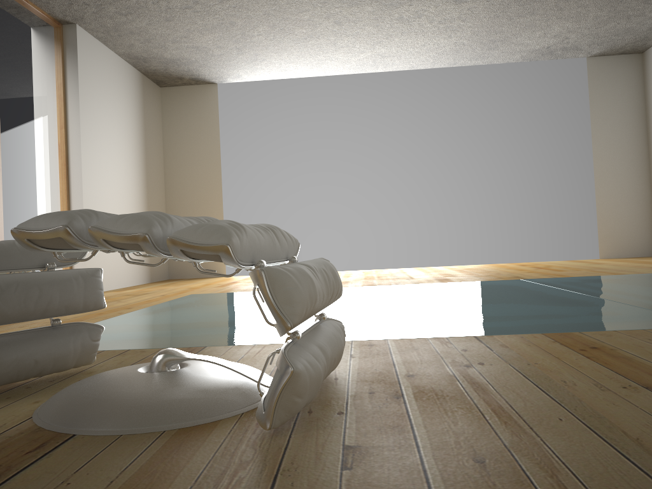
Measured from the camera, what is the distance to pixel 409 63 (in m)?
6.74

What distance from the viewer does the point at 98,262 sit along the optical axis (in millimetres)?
5288

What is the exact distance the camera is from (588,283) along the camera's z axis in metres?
3.64

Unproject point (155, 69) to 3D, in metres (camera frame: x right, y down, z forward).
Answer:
(-1.95, -1.82, 6.48)

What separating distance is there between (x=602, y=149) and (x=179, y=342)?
625cm

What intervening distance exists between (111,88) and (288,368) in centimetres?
549

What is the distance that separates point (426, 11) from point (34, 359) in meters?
4.74

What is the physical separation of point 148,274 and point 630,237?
5.71 m

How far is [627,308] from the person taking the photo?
2.40 metres

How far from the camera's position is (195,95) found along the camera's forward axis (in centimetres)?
717

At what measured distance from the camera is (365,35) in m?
5.77

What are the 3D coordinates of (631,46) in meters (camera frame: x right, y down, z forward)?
(3.53, -2.09, 6.52)

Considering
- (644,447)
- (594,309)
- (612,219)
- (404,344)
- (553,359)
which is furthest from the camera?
(612,219)

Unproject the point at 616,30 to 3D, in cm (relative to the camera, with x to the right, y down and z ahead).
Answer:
(308, -209, 598)

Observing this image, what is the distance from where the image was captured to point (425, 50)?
6311mm

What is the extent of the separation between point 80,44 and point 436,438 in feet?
17.3

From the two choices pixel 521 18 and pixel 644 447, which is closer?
pixel 644 447

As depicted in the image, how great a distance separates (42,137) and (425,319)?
384 centimetres

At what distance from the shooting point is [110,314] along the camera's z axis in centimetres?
325

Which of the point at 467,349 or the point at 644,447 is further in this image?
the point at 467,349

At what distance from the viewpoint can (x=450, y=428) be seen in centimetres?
100

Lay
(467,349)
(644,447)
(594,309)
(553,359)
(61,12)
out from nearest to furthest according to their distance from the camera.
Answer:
(644,447) < (553,359) < (467,349) < (594,309) < (61,12)

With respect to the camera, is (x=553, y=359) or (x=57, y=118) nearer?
(x=553, y=359)
